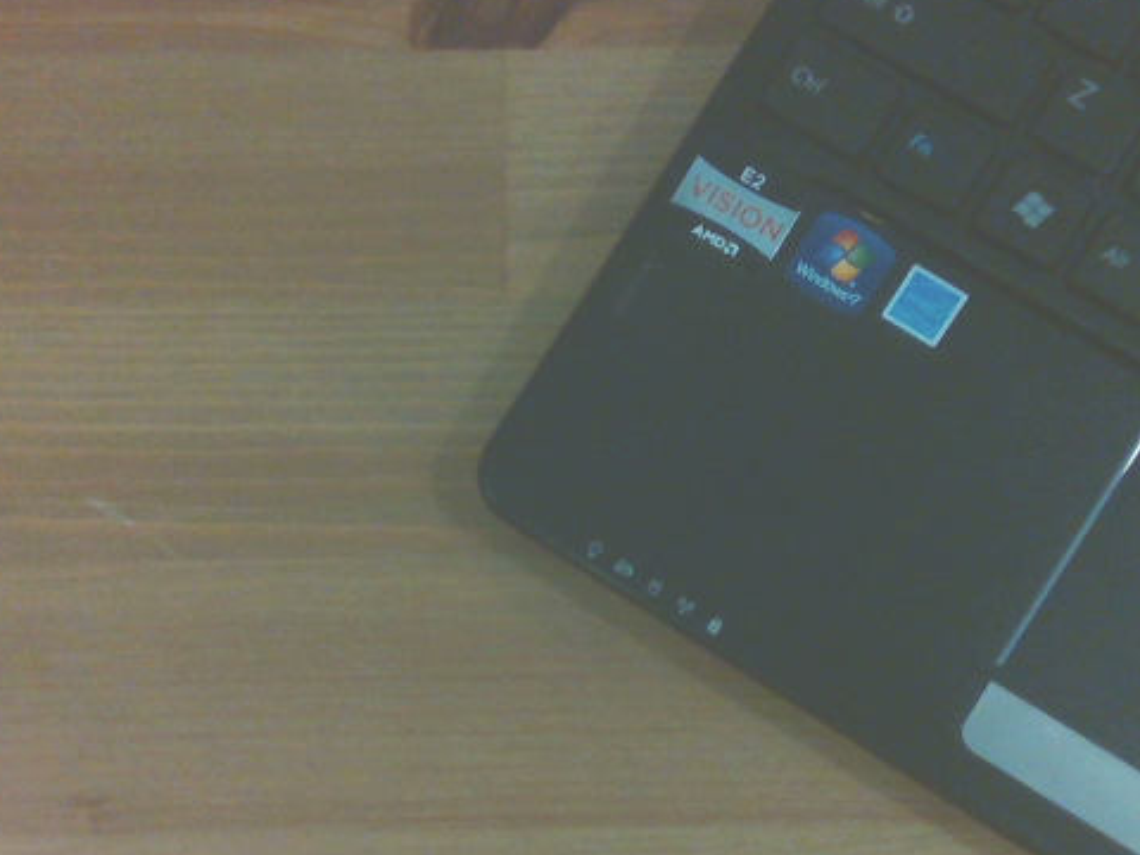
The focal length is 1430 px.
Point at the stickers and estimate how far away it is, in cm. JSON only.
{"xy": [811, 243], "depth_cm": 23.7}
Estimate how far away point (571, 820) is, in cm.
23.6
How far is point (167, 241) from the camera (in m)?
0.25
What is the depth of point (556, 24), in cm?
25.9
